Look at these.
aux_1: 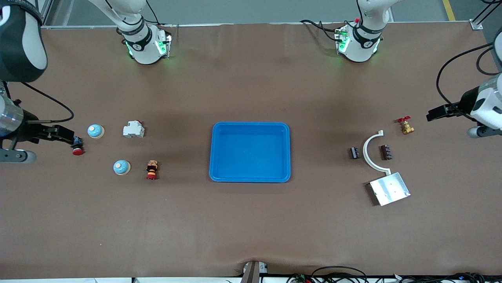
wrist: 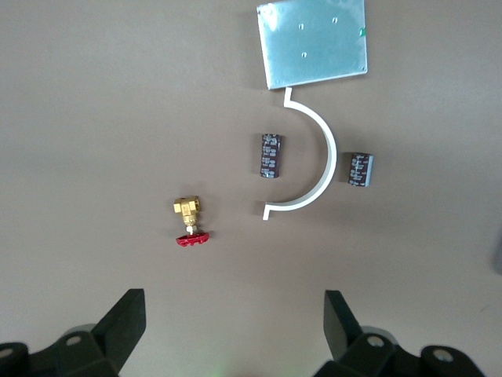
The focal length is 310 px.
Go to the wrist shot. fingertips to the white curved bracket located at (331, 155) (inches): 12.7
